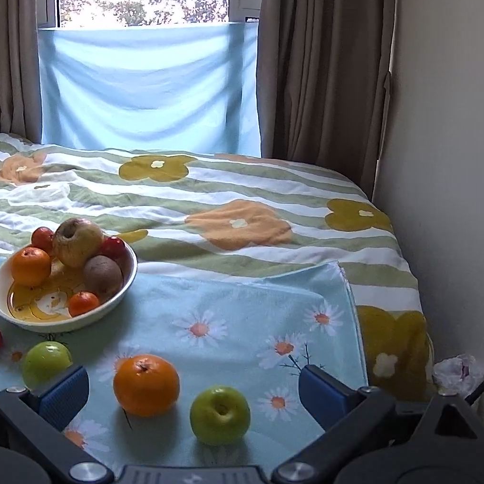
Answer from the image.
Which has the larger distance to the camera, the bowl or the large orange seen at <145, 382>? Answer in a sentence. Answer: The farther one is the bowl.
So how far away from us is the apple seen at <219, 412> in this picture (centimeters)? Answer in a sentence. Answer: The depth is 27.6 cm.
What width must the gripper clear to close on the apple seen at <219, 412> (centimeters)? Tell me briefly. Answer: Looks like 4.9 cm.
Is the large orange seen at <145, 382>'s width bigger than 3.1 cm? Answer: yes
